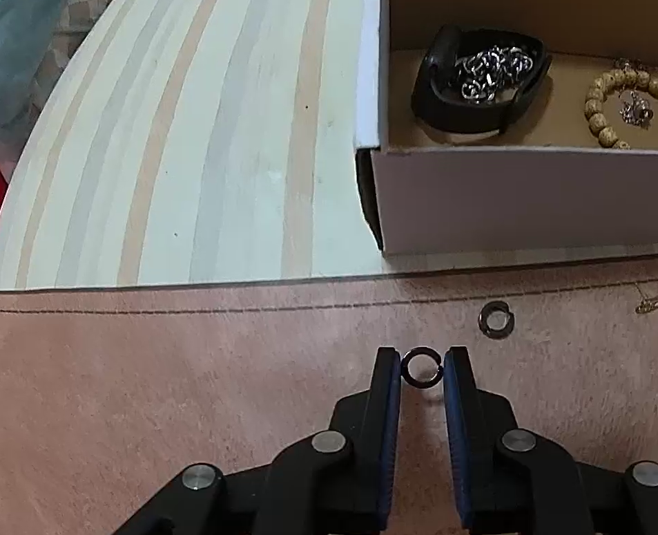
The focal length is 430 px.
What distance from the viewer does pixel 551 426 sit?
0.425 ft

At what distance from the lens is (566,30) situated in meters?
0.17

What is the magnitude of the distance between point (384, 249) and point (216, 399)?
8.8 centimetres

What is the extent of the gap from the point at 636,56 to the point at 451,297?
0.18 meters

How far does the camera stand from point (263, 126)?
0.20m

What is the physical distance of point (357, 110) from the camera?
0.10 meters

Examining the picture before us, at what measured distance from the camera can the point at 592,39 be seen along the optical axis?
0.548ft

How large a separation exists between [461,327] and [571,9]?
6.43 inches

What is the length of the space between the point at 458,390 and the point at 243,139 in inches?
6.02

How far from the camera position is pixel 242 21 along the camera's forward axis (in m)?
0.23

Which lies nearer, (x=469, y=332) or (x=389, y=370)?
(x=389, y=370)

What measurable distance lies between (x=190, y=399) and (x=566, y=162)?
0.15 meters

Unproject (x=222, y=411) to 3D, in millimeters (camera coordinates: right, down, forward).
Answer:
(-43, 55, 154)

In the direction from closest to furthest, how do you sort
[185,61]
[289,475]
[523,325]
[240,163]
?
[289,475], [523,325], [240,163], [185,61]

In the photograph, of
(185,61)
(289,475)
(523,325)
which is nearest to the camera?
(289,475)

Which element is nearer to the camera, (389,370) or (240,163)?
(389,370)

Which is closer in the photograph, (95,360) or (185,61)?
(95,360)

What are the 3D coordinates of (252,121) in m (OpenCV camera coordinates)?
(-0.040, -0.070, 0.199)

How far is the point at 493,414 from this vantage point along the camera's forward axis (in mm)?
88

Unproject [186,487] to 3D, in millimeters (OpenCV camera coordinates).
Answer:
(-30, 42, 72)

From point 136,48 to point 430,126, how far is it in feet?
0.70

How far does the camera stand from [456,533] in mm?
124

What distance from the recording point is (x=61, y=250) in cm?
19.6
